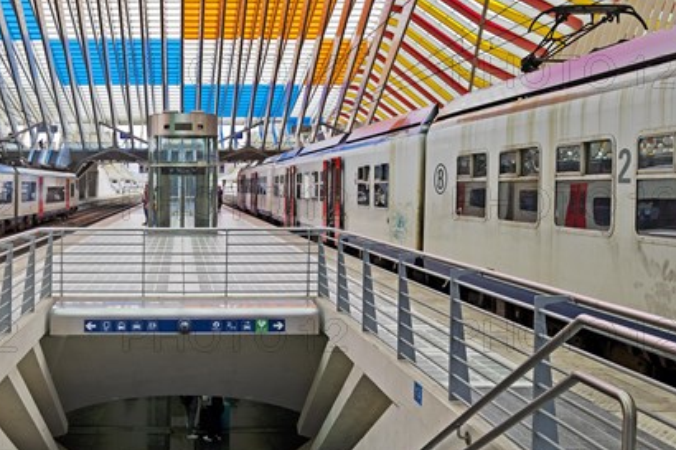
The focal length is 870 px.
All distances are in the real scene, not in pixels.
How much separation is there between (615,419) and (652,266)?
243 cm

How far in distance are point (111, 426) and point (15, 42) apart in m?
32.6

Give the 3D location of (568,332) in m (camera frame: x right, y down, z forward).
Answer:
(1.06, 0.50, 4.08)

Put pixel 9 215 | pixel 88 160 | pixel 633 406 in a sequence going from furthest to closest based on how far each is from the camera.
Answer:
pixel 88 160, pixel 9 215, pixel 633 406

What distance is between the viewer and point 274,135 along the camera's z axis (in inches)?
2644

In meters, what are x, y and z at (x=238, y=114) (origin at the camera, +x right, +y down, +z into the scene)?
(-6.98, -7.72, 60.85)

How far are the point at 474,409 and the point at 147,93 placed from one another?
50.9m

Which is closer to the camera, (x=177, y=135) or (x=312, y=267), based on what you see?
(x=312, y=267)

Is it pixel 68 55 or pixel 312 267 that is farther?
pixel 68 55

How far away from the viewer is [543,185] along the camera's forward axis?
9.61 metres

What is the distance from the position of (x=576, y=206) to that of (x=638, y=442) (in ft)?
15.3

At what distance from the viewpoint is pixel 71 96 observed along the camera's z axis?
5294 cm

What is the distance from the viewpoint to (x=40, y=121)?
55.9 m

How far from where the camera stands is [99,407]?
1722cm

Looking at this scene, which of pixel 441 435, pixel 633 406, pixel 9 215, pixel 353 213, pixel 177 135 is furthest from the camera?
pixel 9 215

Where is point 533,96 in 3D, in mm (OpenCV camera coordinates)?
(2240, -1477, 10236)

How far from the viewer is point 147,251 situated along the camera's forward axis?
18985 mm

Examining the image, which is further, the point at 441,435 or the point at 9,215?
the point at 9,215

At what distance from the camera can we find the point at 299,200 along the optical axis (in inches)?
1027

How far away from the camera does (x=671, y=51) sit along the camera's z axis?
299 inches

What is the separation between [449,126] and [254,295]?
3.78 metres

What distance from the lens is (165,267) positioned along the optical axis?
15833mm

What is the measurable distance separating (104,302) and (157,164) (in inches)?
450
